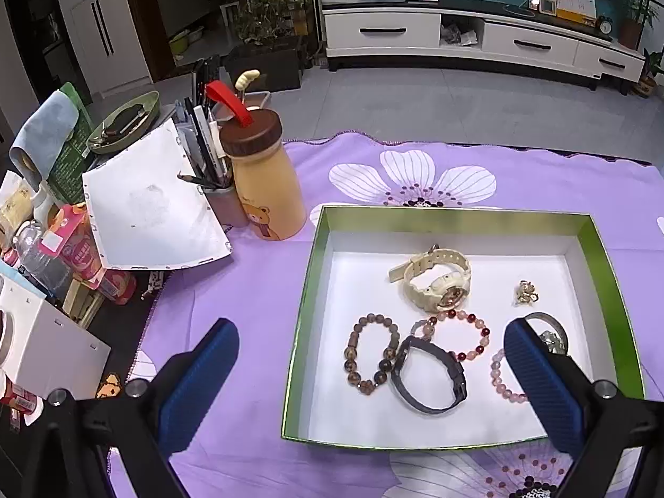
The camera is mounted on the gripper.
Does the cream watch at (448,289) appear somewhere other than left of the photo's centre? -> Yes.
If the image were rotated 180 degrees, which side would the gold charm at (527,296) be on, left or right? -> Left.
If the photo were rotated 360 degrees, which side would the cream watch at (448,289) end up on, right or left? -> Right.
